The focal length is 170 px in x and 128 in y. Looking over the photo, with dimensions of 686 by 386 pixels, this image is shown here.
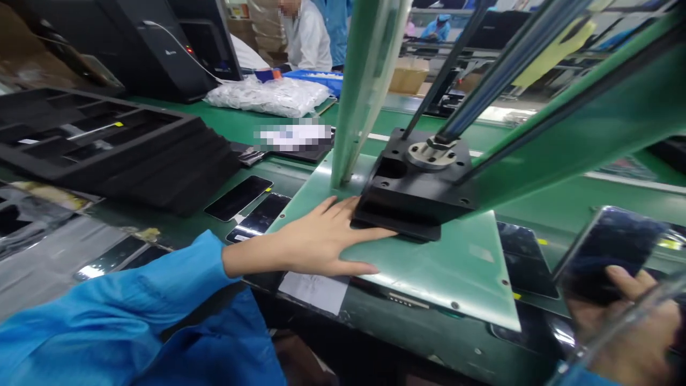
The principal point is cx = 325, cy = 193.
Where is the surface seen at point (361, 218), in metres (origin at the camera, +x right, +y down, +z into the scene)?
(0.047, 0.043, 0.216)

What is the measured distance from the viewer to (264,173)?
0.45 m

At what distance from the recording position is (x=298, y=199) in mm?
268

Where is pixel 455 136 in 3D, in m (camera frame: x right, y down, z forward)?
(0.120, -0.069, 0.153)

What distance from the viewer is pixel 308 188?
0.931ft

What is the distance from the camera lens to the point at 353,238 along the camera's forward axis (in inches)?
7.85

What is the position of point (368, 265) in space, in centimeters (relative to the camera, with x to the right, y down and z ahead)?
(4.9, 10.6, 18.6)

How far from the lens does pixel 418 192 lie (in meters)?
0.16

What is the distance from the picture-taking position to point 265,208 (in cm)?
38.2

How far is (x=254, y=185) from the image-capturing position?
0.42 m

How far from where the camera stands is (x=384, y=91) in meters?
0.17

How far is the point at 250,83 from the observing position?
780mm

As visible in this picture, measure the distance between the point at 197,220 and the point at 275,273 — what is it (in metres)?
0.23

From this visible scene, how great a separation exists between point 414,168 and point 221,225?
0.38 metres
